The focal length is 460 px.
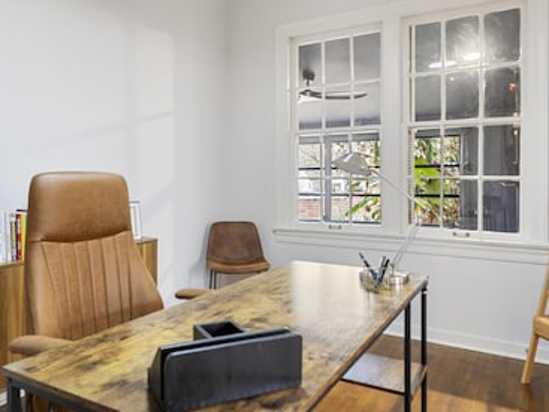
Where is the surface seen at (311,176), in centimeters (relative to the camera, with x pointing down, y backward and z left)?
(-26, -387, -31)

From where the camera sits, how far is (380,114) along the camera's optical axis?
3.50 m

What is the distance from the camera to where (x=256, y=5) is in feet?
12.9

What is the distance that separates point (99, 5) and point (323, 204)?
7.31ft

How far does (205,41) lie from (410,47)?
1665 millimetres

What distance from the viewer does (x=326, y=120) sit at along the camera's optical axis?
148 inches

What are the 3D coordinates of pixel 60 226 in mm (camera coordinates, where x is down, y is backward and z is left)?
(72, -1610, 764)

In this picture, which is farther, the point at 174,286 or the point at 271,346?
the point at 174,286

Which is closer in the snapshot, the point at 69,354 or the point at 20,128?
the point at 69,354

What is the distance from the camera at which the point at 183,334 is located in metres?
1.26

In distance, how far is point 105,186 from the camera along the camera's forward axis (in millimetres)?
1780

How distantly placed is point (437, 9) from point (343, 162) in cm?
196

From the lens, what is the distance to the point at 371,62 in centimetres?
357

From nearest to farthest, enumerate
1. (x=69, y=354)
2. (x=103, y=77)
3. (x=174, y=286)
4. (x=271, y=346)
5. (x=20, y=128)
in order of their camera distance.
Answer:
(x=271, y=346)
(x=69, y=354)
(x=20, y=128)
(x=103, y=77)
(x=174, y=286)

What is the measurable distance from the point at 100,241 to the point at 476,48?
9.20 ft

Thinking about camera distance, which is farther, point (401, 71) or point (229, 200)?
point (229, 200)

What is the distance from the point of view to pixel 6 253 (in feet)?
6.94

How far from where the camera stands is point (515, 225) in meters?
3.17

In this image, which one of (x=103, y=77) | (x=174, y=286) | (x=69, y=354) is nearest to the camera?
(x=69, y=354)

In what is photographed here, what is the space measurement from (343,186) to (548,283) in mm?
1558

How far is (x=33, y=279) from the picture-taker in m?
1.50

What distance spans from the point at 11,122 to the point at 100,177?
1002mm

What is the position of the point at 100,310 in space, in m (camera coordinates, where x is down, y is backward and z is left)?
(0.38, -1.68, 0.64)
